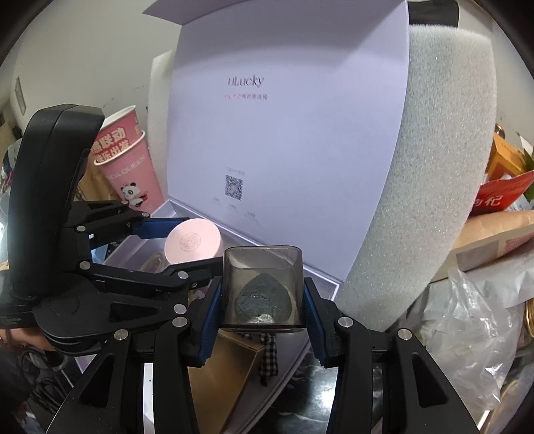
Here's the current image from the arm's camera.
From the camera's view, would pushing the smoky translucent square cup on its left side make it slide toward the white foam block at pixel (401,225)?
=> yes
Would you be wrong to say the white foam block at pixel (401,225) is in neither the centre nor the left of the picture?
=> no
